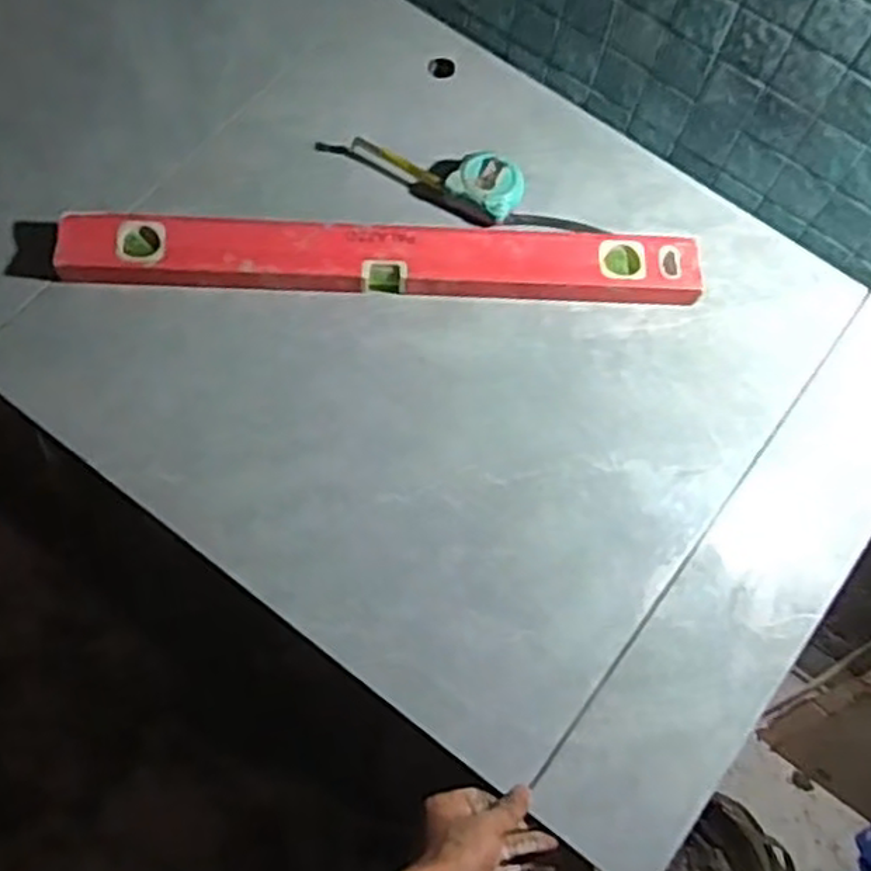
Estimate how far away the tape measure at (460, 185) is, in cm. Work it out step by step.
Opposite edges: (355, 137), (514, 214)
Physical size ≈ 17.0 cm
Size in the image = sqrt((514 - 355)^2 + (214 - 137)^2) = 177 px
Focal length ≈ 880 px
Depth = focal length * physical size / size in the image = 880 * 17.0 / 177 = 84.5 cm
